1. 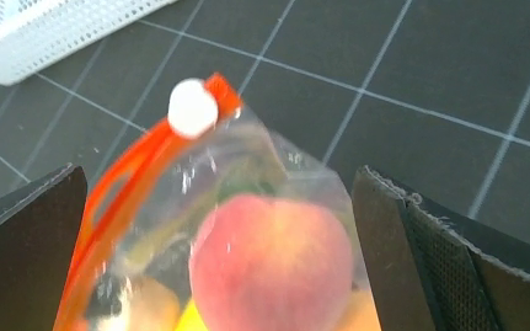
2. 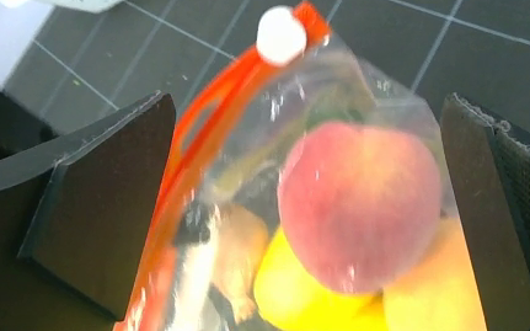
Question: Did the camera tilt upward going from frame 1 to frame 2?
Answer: No

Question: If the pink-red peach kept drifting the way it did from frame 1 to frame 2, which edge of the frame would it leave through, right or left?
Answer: Right

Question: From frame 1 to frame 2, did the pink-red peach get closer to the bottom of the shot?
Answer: No

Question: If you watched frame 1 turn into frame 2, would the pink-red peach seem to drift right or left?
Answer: Right

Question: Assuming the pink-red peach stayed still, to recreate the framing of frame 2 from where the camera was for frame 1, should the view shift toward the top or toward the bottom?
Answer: Toward the bottom

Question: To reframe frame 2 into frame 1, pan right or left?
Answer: Right

